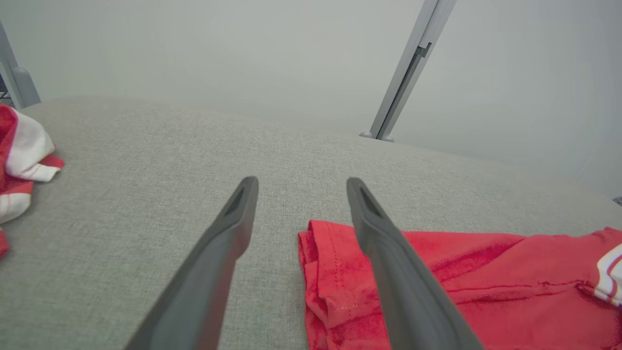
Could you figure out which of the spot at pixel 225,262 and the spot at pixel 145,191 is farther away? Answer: The spot at pixel 145,191.
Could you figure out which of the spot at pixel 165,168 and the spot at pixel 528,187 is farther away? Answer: The spot at pixel 528,187.
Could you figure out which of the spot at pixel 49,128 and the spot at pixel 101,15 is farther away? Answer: The spot at pixel 101,15.
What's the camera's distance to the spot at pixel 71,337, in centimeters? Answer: 12.0 centimeters.
